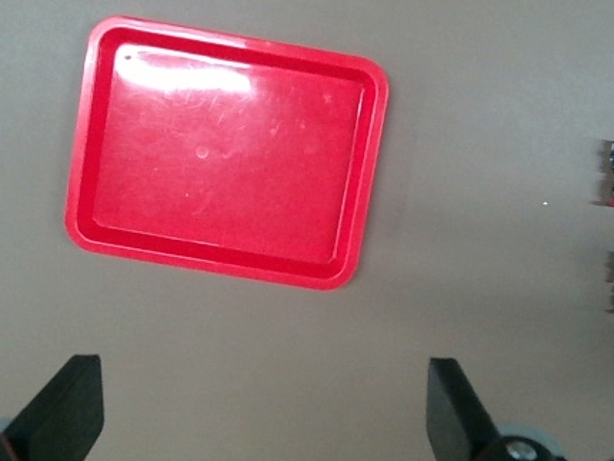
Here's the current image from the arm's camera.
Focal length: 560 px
- width across the red tray: 0.331 m.
- the red tray camera depth: 0.643 m.
